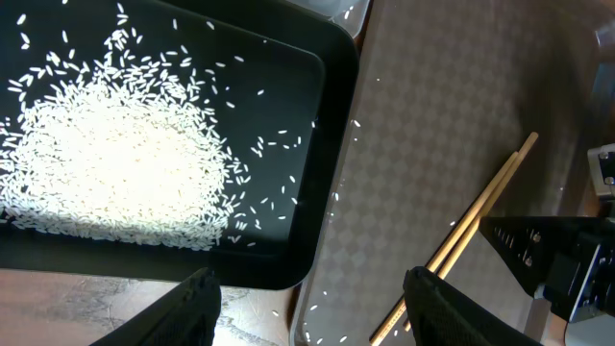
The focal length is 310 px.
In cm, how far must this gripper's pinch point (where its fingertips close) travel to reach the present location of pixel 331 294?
19.3

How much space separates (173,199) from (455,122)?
252 millimetres

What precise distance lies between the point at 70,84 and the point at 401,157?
0.824ft

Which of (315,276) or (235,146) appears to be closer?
(235,146)

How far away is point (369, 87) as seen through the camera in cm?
26.1

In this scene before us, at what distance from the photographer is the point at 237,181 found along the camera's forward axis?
23.7cm

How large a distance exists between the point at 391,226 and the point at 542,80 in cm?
22.3

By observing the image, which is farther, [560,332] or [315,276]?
[560,332]

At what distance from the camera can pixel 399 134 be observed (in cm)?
27.5

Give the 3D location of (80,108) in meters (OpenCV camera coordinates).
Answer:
(-0.148, -0.042, 0.200)

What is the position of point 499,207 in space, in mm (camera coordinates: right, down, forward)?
(196, 35, 321)

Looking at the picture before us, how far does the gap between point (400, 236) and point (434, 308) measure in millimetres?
230

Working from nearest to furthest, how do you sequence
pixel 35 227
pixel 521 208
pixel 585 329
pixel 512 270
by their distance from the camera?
1. pixel 35 227
2. pixel 512 270
3. pixel 521 208
4. pixel 585 329

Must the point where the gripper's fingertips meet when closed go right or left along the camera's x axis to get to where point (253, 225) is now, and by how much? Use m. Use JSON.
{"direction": "left", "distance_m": 0.043}

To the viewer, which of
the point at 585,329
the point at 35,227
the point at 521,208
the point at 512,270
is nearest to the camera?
the point at 35,227

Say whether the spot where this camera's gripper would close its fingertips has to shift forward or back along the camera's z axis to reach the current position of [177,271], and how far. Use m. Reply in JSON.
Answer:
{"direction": "forward", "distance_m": 0.112}

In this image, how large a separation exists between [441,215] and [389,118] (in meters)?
0.11

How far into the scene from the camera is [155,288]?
0.764 feet

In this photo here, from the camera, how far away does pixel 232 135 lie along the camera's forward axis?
23.1 centimetres

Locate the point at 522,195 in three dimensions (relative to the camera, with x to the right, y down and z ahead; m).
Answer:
(0.226, 0.023, 0.329)

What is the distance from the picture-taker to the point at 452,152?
29.5 centimetres

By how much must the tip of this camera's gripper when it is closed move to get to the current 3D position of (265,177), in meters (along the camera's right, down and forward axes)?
(-0.033, -0.031, 0.148)

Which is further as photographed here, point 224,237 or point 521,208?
point 521,208

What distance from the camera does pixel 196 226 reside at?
230 millimetres

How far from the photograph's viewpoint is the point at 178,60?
21.4cm

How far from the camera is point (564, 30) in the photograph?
321mm

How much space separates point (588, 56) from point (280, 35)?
1.125 feet
